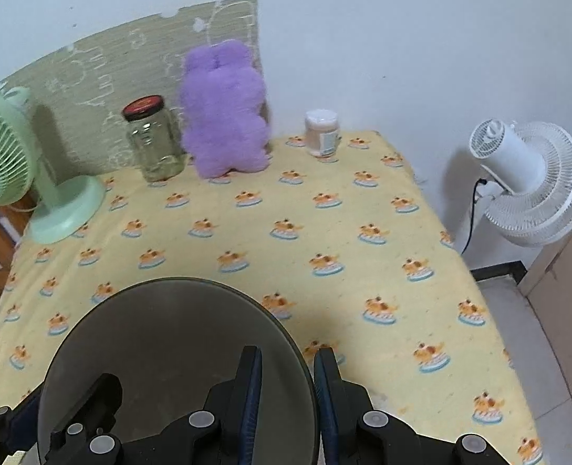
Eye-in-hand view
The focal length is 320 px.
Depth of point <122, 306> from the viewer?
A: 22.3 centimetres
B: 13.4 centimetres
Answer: B
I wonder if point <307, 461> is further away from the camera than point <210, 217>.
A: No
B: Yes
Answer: A
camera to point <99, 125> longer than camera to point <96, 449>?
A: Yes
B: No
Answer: A
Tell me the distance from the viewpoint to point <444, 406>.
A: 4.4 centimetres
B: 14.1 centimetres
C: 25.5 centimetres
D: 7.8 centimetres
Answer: C
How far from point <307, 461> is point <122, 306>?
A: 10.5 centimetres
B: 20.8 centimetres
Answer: A
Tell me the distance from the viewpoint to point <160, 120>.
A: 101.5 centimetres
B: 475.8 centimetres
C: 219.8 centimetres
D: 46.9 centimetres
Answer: D
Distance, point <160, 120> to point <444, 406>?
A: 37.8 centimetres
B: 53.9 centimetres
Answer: B
